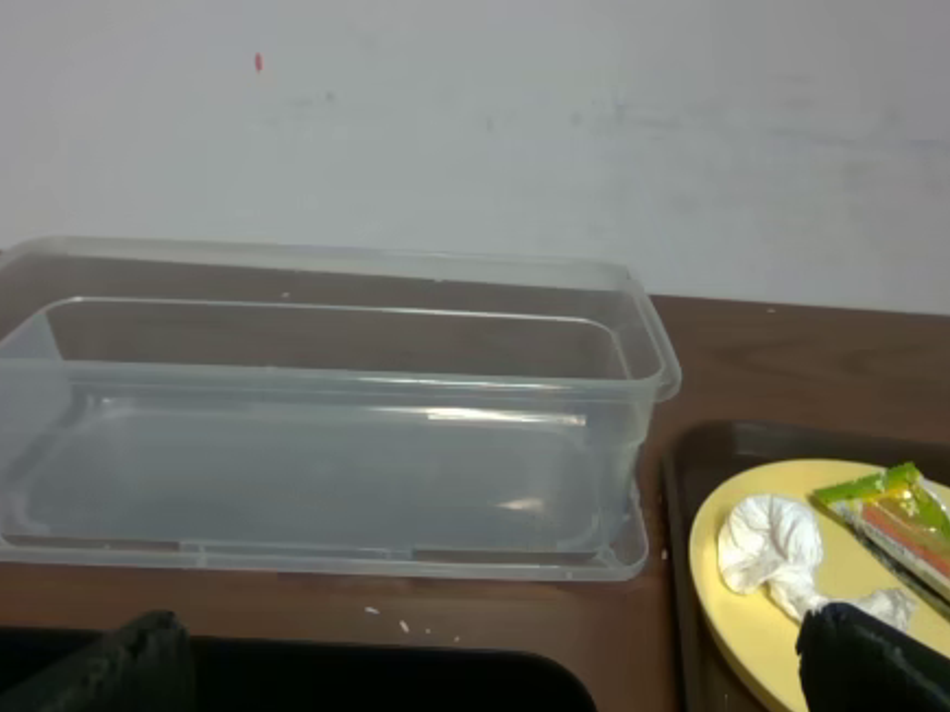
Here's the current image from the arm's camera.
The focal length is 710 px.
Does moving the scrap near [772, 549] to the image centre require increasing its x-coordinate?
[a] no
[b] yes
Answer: a
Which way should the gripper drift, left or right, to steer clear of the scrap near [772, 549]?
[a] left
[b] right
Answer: a
